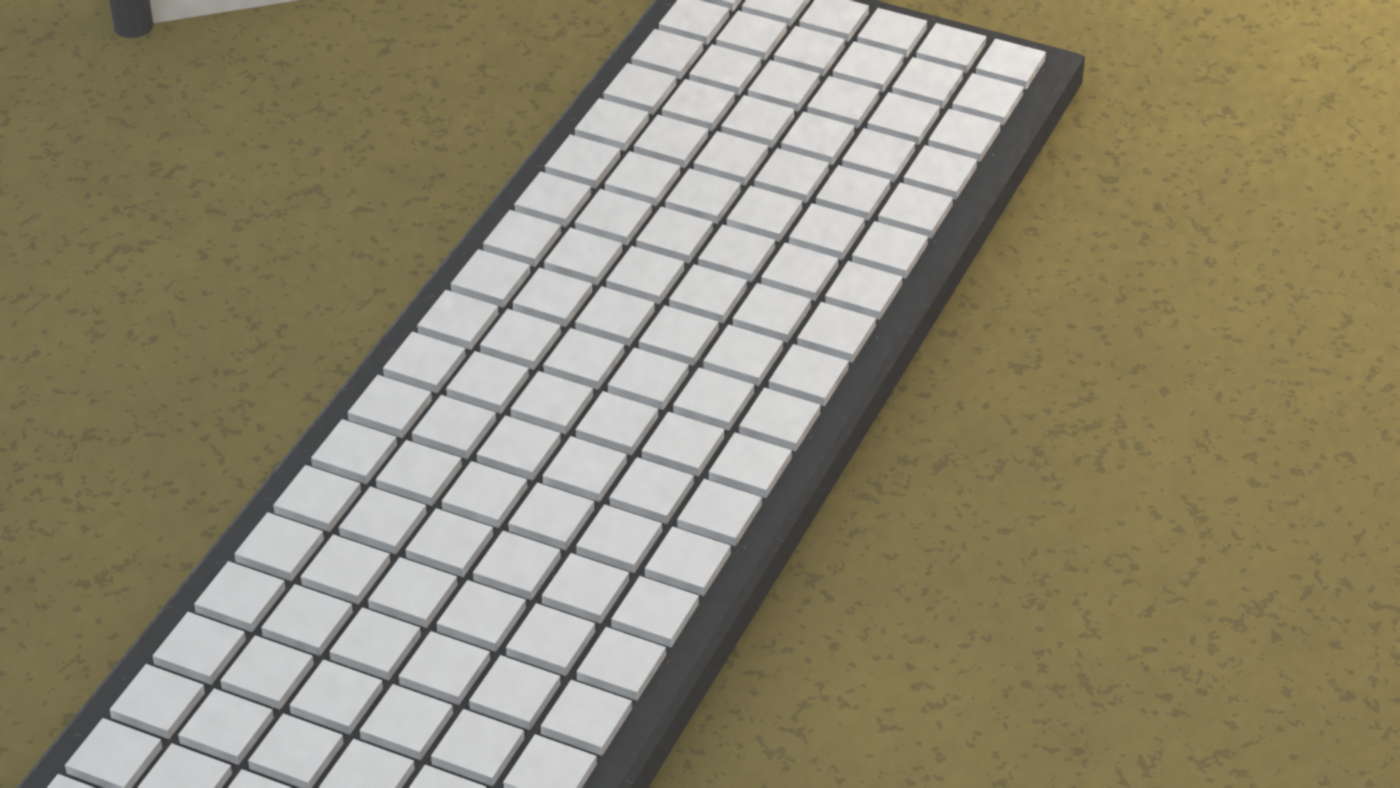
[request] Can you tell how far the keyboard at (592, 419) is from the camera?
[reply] approximately 81.4 cm
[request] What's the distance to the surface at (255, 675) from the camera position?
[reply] approximately 74.8 cm
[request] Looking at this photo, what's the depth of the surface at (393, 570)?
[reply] approximately 77.4 cm
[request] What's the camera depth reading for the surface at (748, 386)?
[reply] approximately 82.4 cm
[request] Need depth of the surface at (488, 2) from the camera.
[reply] approximately 98.1 cm
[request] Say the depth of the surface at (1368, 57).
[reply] approximately 95.9 cm
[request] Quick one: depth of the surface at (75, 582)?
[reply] approximately 79.5 cm
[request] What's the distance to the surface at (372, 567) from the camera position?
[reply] approximately 77.5 cm
